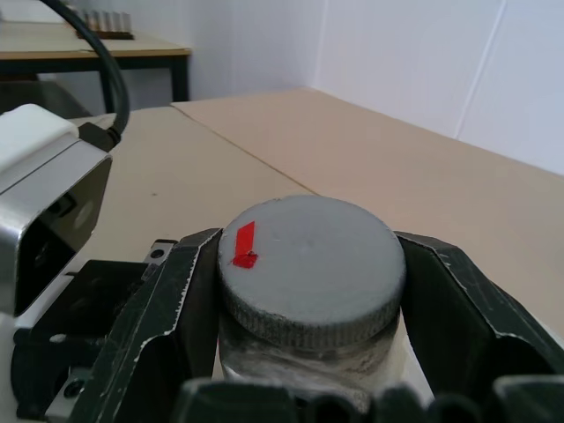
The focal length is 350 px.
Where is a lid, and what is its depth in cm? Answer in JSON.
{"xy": [311, 257], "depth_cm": 8.3}
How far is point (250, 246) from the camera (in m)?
0.086
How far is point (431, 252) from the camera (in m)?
0.076
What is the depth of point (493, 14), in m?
0.608
